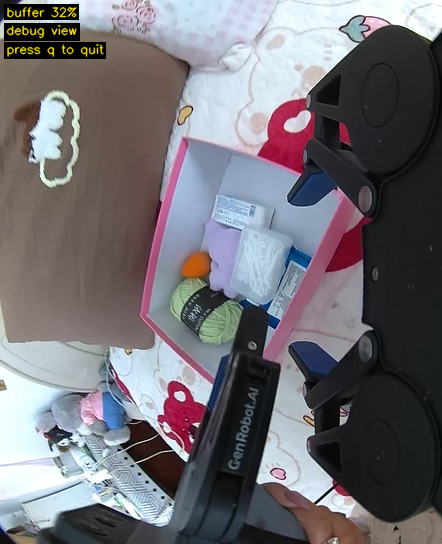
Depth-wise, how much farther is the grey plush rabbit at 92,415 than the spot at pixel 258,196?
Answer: 44.7 cm
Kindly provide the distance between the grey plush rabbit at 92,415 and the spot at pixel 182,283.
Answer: 83.9 cm
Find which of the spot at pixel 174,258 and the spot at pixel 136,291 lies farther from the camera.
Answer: the spot at pixel 136,291
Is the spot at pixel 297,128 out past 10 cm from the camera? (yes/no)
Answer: yes
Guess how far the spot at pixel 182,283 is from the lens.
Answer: 39.2 cm
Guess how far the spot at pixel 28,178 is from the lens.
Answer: 26.6 cm
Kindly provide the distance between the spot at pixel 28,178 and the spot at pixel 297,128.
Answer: 39.8 cm
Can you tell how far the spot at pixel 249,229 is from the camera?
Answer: 29.7 cm
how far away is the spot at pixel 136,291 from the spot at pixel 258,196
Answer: 28.6 cm
